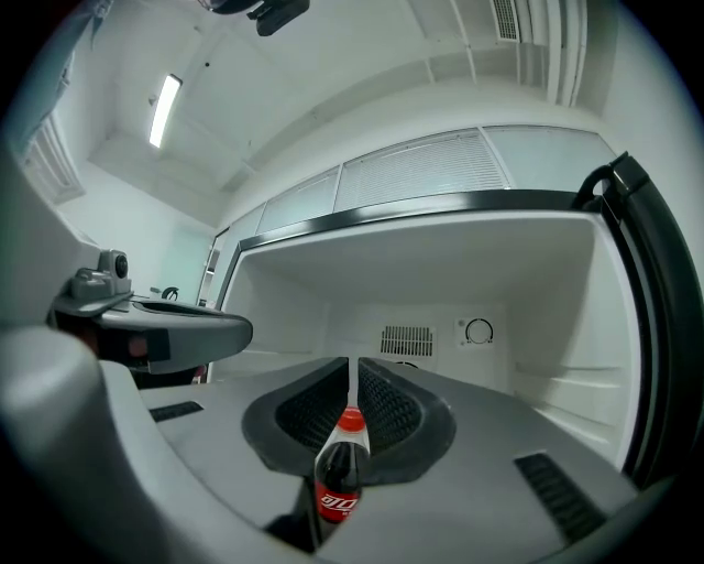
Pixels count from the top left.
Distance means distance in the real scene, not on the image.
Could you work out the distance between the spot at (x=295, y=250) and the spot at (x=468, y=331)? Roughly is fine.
Close to 299 millimetres.
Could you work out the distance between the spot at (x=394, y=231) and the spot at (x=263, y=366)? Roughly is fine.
Close to 249 millimetres.
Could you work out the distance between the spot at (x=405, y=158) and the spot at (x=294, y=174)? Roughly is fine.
Close to 1316 millimetres.
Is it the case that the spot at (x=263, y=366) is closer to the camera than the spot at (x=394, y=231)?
Nope
